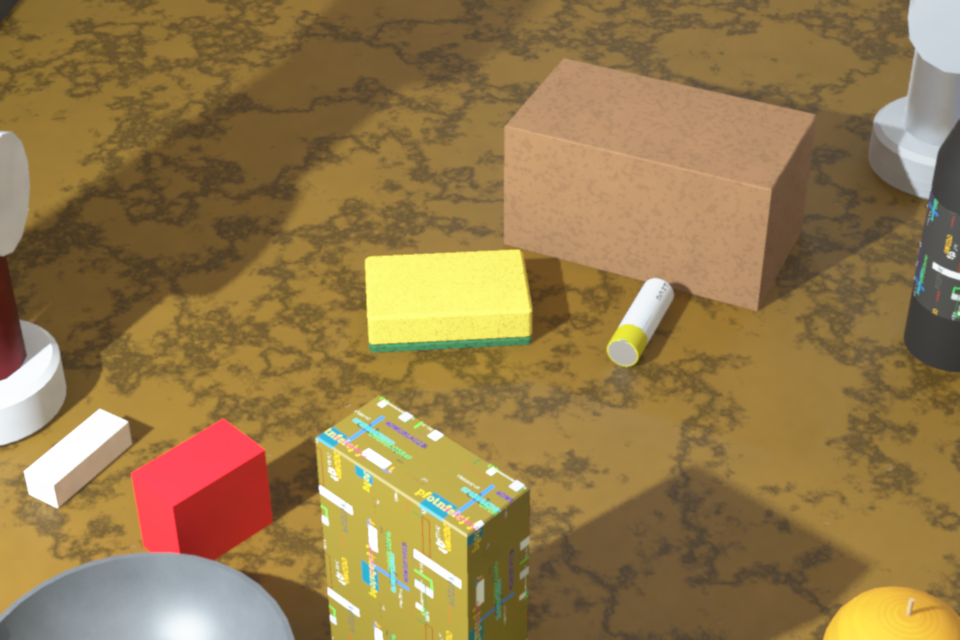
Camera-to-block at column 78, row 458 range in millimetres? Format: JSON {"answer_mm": 1004}
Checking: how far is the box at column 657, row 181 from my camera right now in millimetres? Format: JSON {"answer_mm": 1117}
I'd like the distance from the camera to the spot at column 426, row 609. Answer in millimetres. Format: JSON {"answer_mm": 804}
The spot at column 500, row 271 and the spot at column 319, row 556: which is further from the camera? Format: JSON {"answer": "spot at column 500, row 271"}
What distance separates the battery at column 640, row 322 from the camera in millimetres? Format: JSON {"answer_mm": 1101}
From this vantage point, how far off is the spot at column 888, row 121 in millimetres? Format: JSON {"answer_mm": 1263}
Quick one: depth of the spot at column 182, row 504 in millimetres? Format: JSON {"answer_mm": 925}
